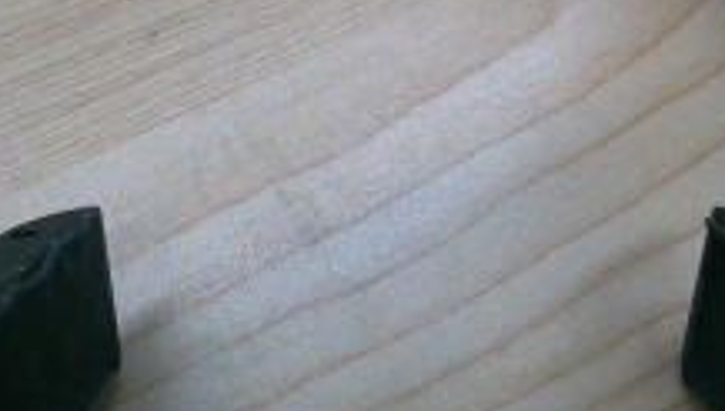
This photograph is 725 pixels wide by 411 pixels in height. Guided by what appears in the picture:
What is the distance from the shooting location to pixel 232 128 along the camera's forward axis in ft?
0.378

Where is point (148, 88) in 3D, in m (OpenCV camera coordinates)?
(-0.034, -0.019, 0.118)

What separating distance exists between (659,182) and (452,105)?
1.36 inches

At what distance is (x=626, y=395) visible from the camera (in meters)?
0.097

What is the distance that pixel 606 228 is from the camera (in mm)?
109

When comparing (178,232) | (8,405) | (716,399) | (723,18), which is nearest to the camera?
(8,405)

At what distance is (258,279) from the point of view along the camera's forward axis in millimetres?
103

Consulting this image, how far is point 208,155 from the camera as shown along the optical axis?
113 mm

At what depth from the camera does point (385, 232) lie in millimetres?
108

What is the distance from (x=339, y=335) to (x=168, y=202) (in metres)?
0.033

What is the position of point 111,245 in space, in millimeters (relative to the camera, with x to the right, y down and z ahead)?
(-37, 6, 105)

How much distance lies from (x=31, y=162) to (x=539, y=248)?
3.06 inches

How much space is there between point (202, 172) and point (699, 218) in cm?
7.6

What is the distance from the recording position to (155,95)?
0.118m

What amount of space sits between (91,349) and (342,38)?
2.72 inches

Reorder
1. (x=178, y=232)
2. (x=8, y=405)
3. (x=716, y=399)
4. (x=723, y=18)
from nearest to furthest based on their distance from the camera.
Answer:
(x=8, y=405) < (x=716, y=399) < (x=178, y=232) < (x=723, y=18)

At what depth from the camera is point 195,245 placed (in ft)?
0.345

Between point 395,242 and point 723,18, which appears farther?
point 723,18

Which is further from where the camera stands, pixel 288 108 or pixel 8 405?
pixel 288 108

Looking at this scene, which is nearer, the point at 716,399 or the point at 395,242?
the point at 716,399

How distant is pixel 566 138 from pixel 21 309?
0.275 feet

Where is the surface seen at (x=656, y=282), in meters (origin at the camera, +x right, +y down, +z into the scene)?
(0.043, 0.011, 0.105)

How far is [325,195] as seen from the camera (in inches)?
4.34
